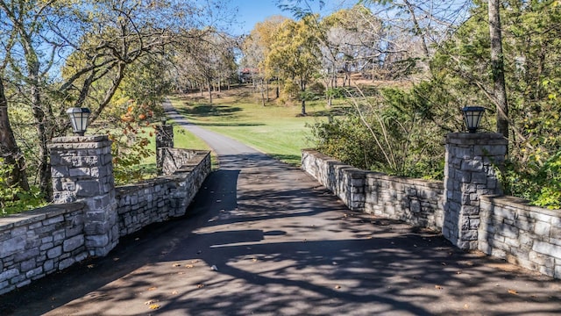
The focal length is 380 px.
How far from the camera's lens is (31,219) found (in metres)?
5.36

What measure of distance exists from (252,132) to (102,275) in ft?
97.4

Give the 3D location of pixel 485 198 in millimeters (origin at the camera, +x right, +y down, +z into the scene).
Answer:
(3244, 646, 6035)

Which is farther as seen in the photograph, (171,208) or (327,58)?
(327,58)

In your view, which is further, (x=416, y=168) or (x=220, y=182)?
(x=220, y=182)

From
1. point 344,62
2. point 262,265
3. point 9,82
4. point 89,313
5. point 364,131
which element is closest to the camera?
point 89,313

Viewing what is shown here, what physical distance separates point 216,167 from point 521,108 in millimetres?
12409

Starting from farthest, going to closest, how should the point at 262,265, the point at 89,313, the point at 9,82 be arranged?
the point at 9,82 → the point at 262,265 → the point at 89,313

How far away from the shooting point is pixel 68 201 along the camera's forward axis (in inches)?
253

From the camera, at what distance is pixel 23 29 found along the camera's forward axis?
896cm

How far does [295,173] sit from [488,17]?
29.4 feet

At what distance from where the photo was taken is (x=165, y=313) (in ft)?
14.4

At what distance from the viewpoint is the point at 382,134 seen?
1190cm

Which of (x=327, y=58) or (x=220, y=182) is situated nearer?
(x=327, y=58)

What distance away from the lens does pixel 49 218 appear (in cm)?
569

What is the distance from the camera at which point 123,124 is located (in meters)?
10.8

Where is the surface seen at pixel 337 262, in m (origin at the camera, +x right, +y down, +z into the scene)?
(0.87, 1.60, 5.86)

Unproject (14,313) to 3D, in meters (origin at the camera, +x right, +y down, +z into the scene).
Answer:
(-3.16, 1.85, 4.52)

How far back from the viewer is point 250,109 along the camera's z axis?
189 feet

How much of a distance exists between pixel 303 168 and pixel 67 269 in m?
11.3

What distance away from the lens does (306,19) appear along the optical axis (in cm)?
1085

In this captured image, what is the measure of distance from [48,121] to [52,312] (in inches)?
249

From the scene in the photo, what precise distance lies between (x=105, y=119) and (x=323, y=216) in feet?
22.8
